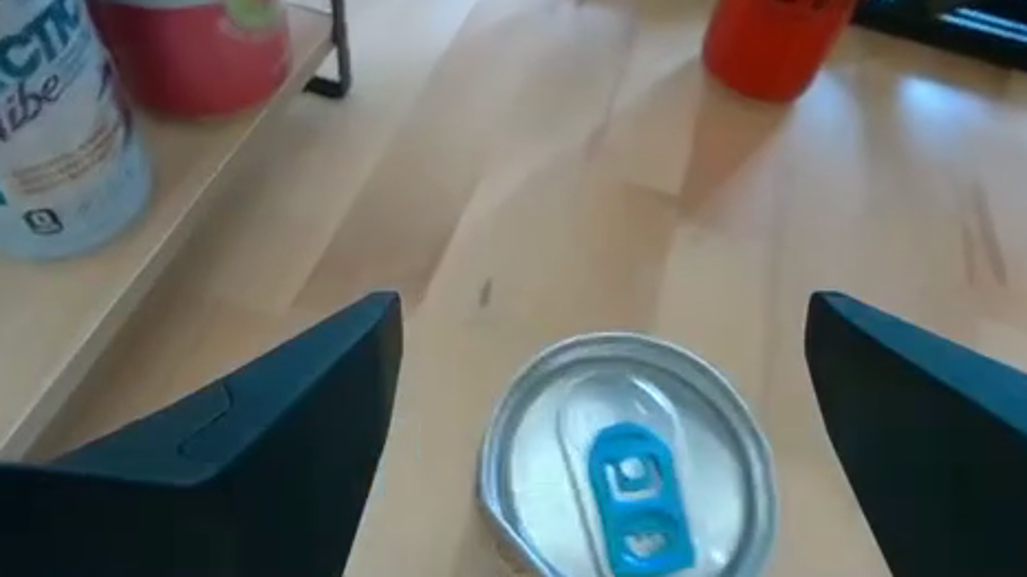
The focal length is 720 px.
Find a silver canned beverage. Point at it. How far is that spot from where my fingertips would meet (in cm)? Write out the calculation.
Where the fingertips would meet: at (599, 321), depth: about 11.0 cm
Silver canned beverage: at (626, 490), depth: about 24.4 cm
Ahead = object depth - fingertip depth = 24.4 - 11.0 = 13.4 cm
Right of the fingertips: about 2.2 cm
Down from the fingertips: about 8.1 cm
Distance = sqrt(ahead^2 + right^2 + down^2) = sqrt(13.4^2 + 2.2^2 + 8.1^2) = 15.8 cm
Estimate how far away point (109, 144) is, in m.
0.216
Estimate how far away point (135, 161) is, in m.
0.232
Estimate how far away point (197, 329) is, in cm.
26.9
